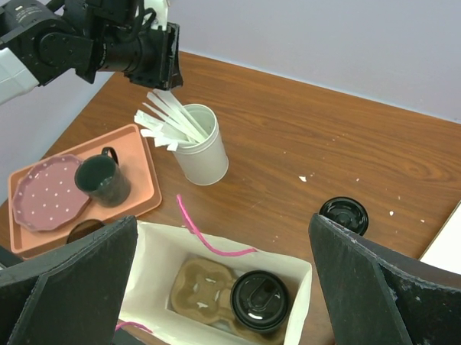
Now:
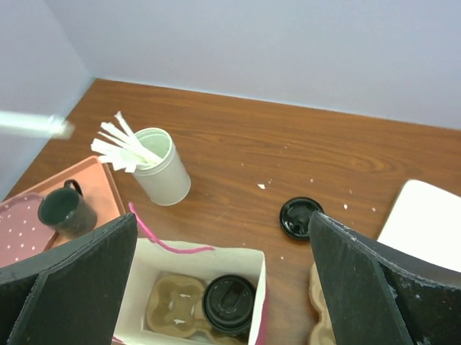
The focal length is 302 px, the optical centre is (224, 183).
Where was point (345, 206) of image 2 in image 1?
[391, 213]
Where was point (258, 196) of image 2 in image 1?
[297, 189]
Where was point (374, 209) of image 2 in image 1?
[423, 221]
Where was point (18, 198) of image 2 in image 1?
[56, 158]
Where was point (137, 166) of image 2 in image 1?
[179, 144]
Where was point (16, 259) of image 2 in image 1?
[50, 219]
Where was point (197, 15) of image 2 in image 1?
out of view
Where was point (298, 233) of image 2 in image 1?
hidden
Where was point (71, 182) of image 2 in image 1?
[109, 150]
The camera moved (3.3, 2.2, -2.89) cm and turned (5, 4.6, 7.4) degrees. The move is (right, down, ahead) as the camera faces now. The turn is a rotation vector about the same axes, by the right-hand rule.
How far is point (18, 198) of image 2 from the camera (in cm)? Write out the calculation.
Same point in image 1: (56, 158)
Lens distortion: small
Without the rotation = (56, 158) rotated by (-5, -4.6, -7.4) degrees = (23, 208)
Parallax in y = 208 - 198 = 10 px
Pixels from centre = 208 - 183 = 25 px
Depth = (focal length * move down - pixels from centre * move ahead) / parallax = (302 * 2.2 - 25 * (-2.89)) / 10 = (664.4 - (-72.25)) / 10 = 736.65 / 10 = 73.7 cm
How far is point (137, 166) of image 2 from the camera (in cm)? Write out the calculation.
Same point in image 1: (179, 144)
Lens distortion: small
Without the rotation = (179, 144) rotated by (-5, -4.6, -7.4) degrees = (151, 178)
Parallax in x = 151 - 137 = 14 px
Pixels from centre = 151 - 224 = -73 px
Depth = (focal length * move right - pixels from centre * move ahead) / parallax = (302 * 3.3 - (-73) * (-2.89)) / 14 = (996.6 - 210.97) / 14 = 785.63 / 14 = 56.1 cm
